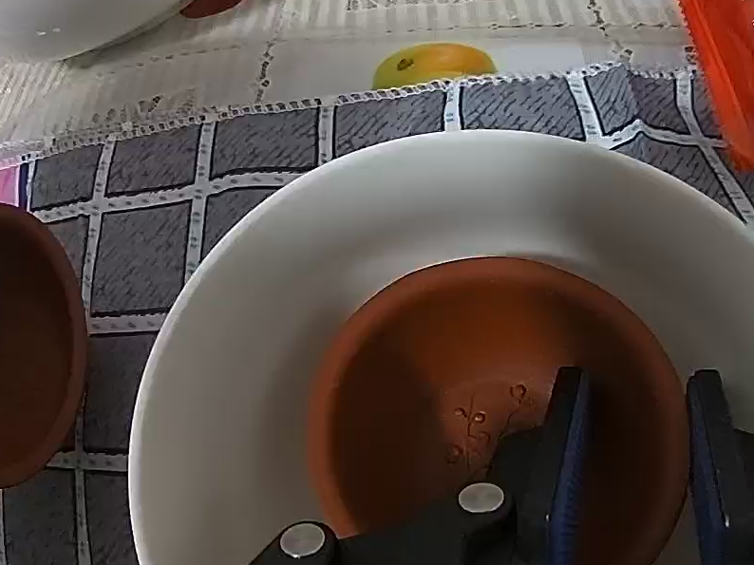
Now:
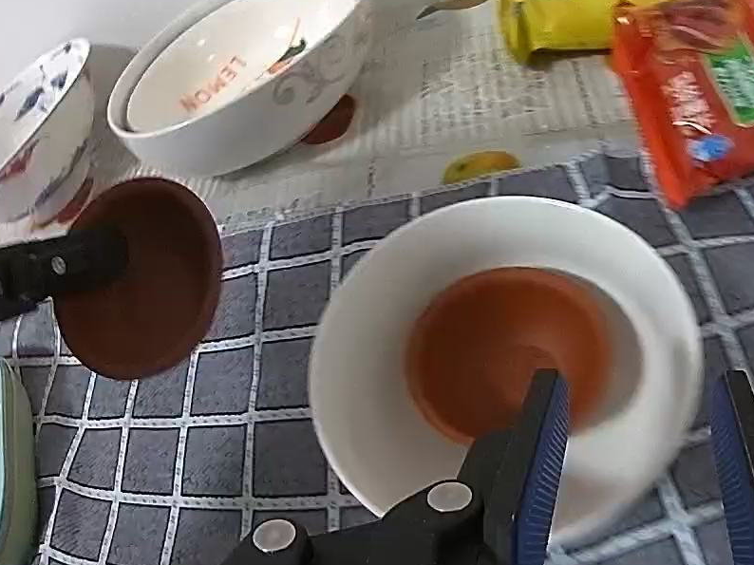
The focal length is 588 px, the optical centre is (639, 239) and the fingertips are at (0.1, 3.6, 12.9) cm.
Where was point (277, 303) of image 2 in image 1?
[112, 269]
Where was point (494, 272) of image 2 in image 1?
[461, 264]
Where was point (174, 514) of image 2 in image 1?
out of view
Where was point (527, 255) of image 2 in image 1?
[516, 233]
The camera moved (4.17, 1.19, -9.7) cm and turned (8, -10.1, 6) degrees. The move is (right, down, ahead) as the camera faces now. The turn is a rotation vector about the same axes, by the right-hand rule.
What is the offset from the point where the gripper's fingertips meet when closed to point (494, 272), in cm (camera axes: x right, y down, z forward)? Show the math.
Same point in image 1: (461, 264)
Lens distortion: small
With the camera's turn undone = (461, 264) rotated by (-8, 10.1, -6) degrees = (575, 358)
Disparity in y = 358 − 272 = 86 px
Pixels from centre = 358 − 239 = 119 px
Depth = (focal length × move down − pixels from centre × move ahead) ÷ disparity = (588 × 1.19 − 119 × (-9.7)) ÷ 86 = (699.72 − (-1154.3)) ÷ 86 = 1854.02 ÷ 86 = 21.6 cm
Right of the camera = (x − centre x) × depth ÷ focal length = (494 − 639) × 21.6 ÷ 588 = -5.3 cm
Down from the camera = (y − centre y) × depth ÷ focal length = (272 − 239) × 21.6 ÷ 588 = 1.2 cm
From the fingertips = (right, down, depth) − fingertips = (-5.3, 1.2, 21.6) − (0.1, 3.6, 12.9) = (-5.4, -2.4, 8.7) cm
Between the fingers? no
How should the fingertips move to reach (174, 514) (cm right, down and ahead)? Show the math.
Same point in image 1: out of view, so can't triangulate
Depth ≈ 17.2 cm
Right of the camera ≈ -20.1 cm
Down from the camera ≈ 11.9 cm
From the fingertips = (right, down, depth) − fingertips = (-20.1, 11.9, 17.2) − (0.1, 3.6, 12.9) = (-20.2, 8.3, 4.3) cm
Between the fingers? no
